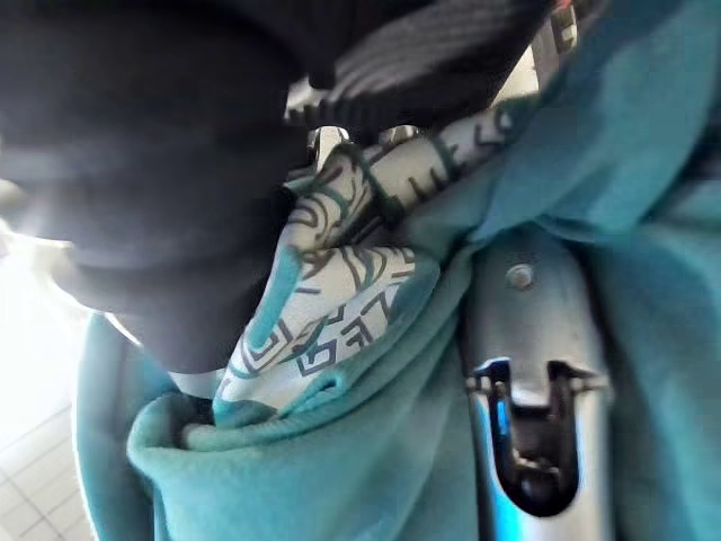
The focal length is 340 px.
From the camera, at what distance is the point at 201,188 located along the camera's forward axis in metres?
0.051

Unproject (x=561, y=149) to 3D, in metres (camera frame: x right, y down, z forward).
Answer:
(0.033, -0.021, 0.053)

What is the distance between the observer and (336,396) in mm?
62

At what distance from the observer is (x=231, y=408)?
62 mm

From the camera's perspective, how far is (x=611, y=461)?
0.208ft

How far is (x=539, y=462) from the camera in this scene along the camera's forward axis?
0.204 feet

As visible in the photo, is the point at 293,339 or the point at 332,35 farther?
the point at 293,339

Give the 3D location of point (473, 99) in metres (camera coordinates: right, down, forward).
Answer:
(0.023, -0.035, 0.065)

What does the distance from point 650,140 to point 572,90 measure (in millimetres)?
13

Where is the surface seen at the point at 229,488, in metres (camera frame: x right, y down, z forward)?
(-0.021, 0.036, 0.060)

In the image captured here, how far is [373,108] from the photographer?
0.201ft

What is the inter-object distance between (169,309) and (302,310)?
23mm

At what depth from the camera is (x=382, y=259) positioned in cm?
6.1

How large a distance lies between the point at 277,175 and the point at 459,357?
0.049m

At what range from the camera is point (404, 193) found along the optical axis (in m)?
0.067

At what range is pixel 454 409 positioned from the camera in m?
0.066

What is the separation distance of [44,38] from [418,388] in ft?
0.223

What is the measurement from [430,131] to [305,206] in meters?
0.029

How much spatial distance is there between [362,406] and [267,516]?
0.026 metres

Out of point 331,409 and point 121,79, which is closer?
point 121,79
